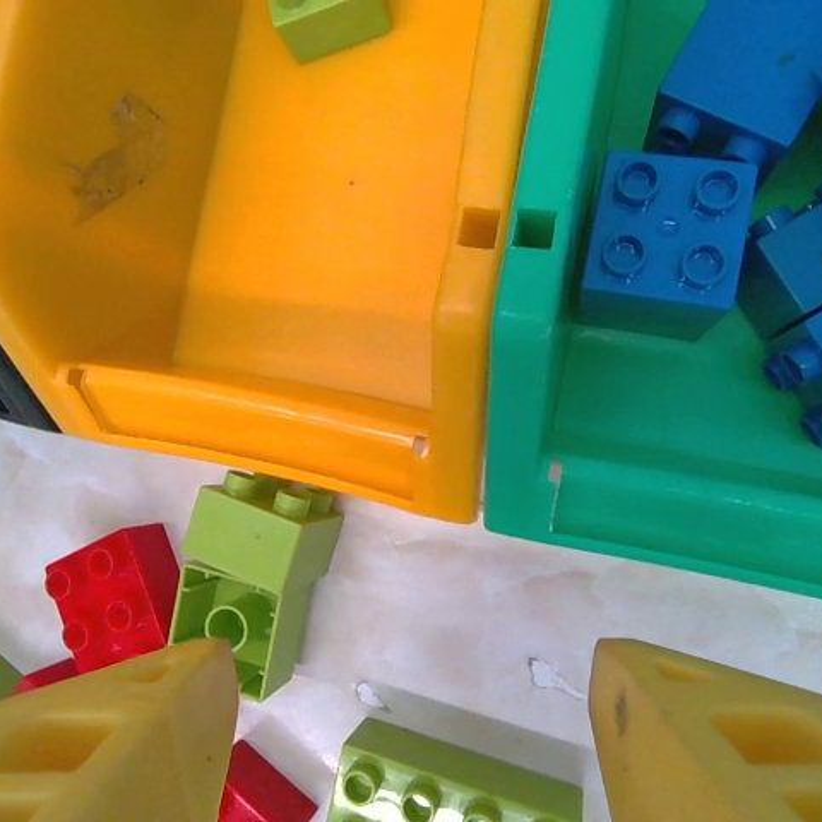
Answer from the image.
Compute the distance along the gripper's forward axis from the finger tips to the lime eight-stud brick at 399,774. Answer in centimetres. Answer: Roughly 4.8 cm.
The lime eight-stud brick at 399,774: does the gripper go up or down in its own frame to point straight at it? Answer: Down.
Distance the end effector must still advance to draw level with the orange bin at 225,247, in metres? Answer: Roughly 0.147 m.
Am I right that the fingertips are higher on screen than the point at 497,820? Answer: Yes.
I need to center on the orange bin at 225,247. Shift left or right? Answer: Left.
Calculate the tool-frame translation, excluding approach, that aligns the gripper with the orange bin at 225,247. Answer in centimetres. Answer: 5.8 cm to the left, then 2.9 cm up.
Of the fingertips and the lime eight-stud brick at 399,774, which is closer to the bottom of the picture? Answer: The lime eight-stud brick at 399,774.
